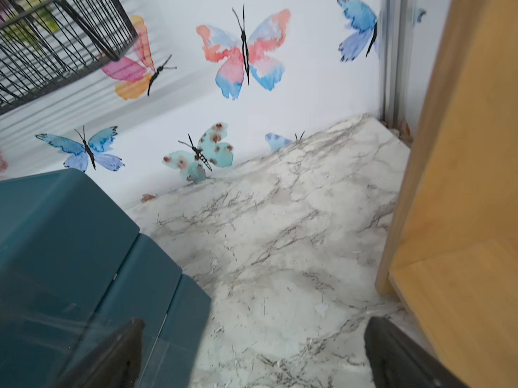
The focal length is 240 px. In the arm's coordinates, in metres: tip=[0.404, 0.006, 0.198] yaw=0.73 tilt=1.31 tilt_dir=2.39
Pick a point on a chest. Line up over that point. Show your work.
Chest: at (20, 245)
Going straight down, the gripper lands: below the image
Gap right in the image ≈ -0.127 m
Gap up in the image ≈ 0.045 m
Image right, in the arm's axes = (cos(yaw), sin(yaw)) = (cos(0.73), sin(0.73)) = (0.745, 0.667)
Image up, in the arm's axes = (-sin(yaw), cos(yaw)) = (-0.667, 0.745)
Move = gap right × image right + gap up × image up = -0.127 × (0.745, 0.667) + 0.045 × (-0.667, 0.745) = (-0.125, -0.051) m
Goal = tip + move = (0.404, 0.006) + (-0.125, -0.051) = (0.279, -0.045) m
Length of the move = √((-0.125)² + (-0.051)²) = 0.135 m
Lined up already (within 0.02 m)? 0.135 ≥ 0.02, so no
